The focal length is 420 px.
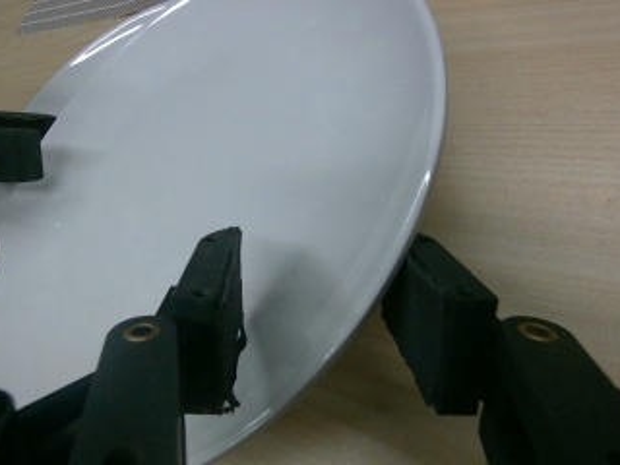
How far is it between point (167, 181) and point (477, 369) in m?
0.13

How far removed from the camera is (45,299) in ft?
0.53

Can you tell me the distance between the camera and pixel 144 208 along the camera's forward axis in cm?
15.8

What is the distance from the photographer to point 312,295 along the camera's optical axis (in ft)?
0.31

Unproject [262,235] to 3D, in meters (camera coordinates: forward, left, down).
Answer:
(0.115, 0.013, 0.001)

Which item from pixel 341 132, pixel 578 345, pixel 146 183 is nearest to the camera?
pixel 578 345

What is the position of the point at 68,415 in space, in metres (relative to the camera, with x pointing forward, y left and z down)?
(0.059, 0.035, 0.027)

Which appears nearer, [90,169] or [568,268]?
[568,268]

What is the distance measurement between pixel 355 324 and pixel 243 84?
110 millimetres

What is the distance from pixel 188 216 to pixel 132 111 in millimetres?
72

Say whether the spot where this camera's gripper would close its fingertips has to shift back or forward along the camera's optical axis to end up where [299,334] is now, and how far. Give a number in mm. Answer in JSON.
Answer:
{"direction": "back", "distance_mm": 20}

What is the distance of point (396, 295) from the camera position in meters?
0.09

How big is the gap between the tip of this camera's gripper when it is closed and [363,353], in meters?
0.04

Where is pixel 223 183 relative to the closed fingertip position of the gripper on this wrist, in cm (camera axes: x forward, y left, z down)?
(2.6, 2.9, -2.3)

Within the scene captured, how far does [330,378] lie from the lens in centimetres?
13.3

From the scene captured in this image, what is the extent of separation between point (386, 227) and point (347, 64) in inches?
2.14

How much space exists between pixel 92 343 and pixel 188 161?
2.89 inches

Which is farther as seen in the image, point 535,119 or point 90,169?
point 90,169

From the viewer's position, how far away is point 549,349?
0.07 meters

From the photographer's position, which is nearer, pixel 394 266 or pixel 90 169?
pixel 394 266

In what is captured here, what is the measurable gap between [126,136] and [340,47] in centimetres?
10.3

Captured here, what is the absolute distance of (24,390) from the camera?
141mm

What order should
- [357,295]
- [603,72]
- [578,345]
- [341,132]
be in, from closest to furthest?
[578,345], [357,295], [341,132], [603,72]

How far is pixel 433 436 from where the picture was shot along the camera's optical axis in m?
0.12

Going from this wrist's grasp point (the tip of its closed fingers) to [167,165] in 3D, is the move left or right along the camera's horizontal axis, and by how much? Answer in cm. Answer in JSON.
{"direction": "left", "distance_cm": 5.6}

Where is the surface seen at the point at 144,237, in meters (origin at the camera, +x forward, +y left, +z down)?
(0.150, 0.061, 0.002)

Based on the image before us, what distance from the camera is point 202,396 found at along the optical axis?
0.234 feet
